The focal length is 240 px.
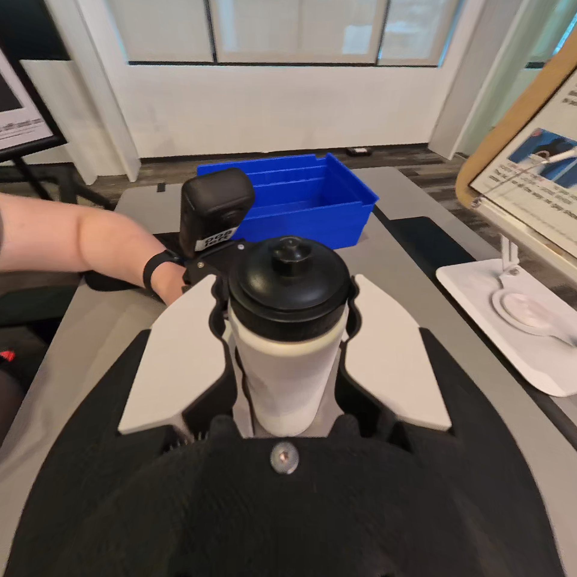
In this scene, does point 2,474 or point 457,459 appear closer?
point 457,459

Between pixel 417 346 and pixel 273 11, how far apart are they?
9.882 feet

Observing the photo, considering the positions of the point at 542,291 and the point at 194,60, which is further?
the point at 194,60

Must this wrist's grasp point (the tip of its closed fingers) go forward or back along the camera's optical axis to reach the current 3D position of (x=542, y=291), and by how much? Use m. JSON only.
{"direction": "forward", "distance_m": 0.253}

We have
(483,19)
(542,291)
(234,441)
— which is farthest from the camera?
(483,19)

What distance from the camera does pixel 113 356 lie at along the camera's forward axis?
0.315 m

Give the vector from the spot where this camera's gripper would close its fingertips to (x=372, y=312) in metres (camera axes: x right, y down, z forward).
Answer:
(0.036, 0.016, -0.047)

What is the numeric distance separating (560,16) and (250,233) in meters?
4.468

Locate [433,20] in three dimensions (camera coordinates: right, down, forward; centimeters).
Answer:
(136.9, -252.6, 228.0)

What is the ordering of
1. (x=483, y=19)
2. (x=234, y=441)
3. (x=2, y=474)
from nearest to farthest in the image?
1. (x=234, y=441)
2. (x=2, y=474)
3. (x=483, y=19)

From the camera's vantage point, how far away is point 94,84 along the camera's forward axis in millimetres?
1785

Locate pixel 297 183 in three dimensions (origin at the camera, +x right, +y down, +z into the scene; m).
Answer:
(0.021, -0.237, 0.547)

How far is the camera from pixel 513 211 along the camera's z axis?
0.949 ft

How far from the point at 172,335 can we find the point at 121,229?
1.126 ft

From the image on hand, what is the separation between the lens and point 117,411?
0.063 m

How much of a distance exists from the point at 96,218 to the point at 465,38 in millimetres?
3699

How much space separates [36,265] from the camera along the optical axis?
33.3cm

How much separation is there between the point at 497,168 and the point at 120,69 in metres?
2.858

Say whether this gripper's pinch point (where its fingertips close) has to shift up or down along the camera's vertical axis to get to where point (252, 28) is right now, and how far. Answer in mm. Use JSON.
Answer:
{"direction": "up", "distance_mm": 2190}

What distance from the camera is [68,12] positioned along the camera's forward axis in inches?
62.85

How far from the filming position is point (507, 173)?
0.989ft

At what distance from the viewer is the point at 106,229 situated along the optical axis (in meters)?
0.345

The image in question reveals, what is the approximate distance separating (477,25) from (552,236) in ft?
11.588

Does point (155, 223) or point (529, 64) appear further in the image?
point (529, 64)

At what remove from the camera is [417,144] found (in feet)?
10.243

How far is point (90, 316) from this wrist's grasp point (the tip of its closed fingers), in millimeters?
360

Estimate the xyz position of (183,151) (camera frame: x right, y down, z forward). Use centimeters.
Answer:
(-108.5, -141.3, 250.0)
